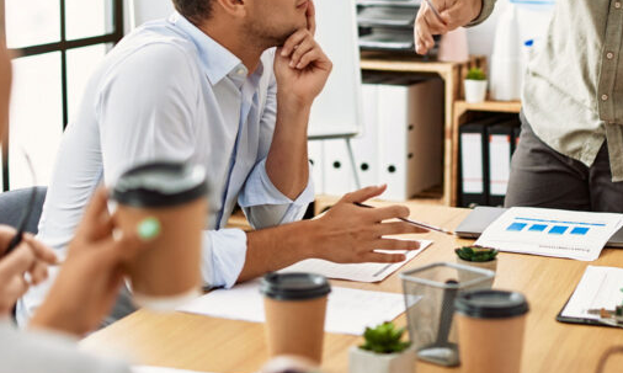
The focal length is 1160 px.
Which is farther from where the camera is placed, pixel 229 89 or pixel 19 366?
pixel 229 89

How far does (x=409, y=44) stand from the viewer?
154 inches

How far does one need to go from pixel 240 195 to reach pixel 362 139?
195 cm

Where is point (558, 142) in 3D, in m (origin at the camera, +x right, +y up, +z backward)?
(0.58, 0.10, -2.71)

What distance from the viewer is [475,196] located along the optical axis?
13.1ft

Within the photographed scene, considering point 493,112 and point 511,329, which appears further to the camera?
point 493,112

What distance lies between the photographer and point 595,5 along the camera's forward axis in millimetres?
2654

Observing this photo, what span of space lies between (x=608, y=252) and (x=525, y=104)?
0.92 m

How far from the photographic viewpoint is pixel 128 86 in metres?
1.91

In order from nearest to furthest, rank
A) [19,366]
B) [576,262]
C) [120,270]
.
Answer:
[19,366] < [120,270] < [576,262]

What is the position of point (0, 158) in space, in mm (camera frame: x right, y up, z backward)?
(-944, 88, -3589)

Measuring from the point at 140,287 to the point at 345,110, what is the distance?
8.23ft

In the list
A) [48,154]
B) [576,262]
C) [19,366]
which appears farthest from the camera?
[48,154]

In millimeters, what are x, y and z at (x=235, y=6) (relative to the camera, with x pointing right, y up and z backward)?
(-141, 335, -2157)

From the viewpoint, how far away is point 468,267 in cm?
147

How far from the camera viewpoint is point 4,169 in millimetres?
3624

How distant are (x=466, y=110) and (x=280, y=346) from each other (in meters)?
2.76

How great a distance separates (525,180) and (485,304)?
5.08ft

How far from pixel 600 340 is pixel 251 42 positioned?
95 centimetres

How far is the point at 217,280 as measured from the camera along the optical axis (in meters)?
1.82

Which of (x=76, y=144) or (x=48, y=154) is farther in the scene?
(x=48, y=154)

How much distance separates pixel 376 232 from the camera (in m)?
1.88

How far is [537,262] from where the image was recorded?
1931 millimetres
